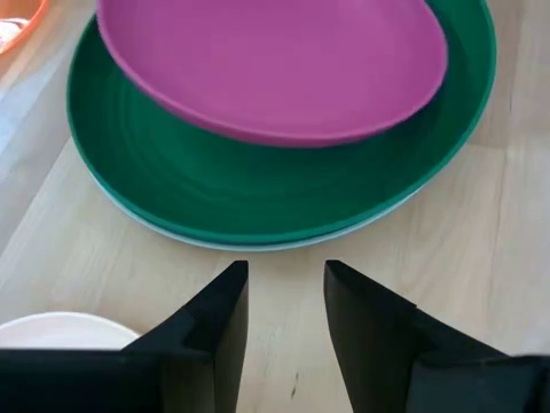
The point at (210, 298) appears at a camera distance of 7.7 cm.
The depth of the point at (246, 202) is 21.8 cm.
Looking through the camera, the point at (233, 252) is about 22.0 cm away.
The point at (143, 361) has a depth from the camera of 3.4 cm.
Seen from the camera, the point at (315, 176) lies at a depth of 22.2 cm.
